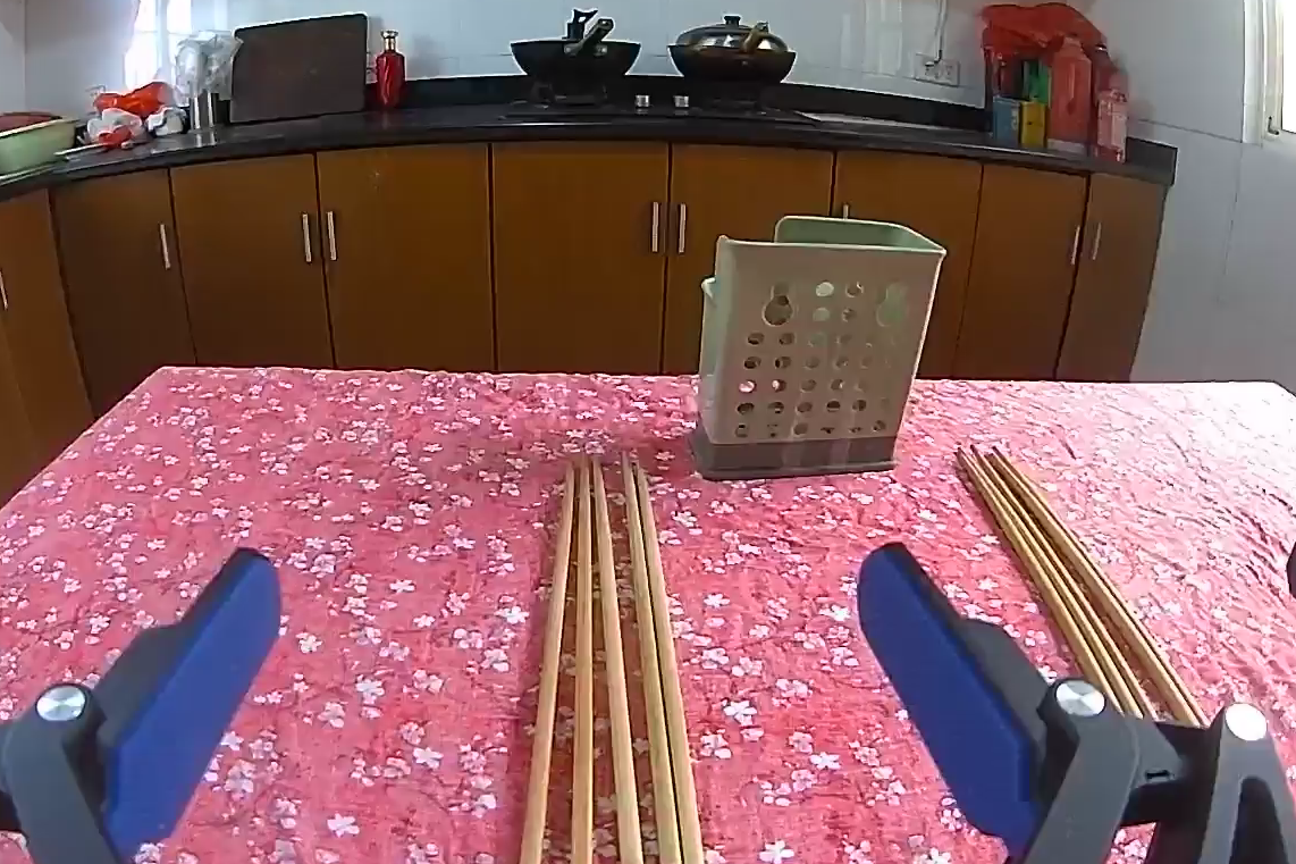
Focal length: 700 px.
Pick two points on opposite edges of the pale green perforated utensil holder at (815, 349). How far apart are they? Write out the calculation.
Real size ≈ 15.6 cm
Opposite edges: (807, 475), (828, 217)
Apparent size = √((828 - 807)² + (475 - 217)²) = 259 px
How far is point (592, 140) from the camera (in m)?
1.397
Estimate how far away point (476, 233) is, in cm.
146.2
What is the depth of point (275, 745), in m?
0.216
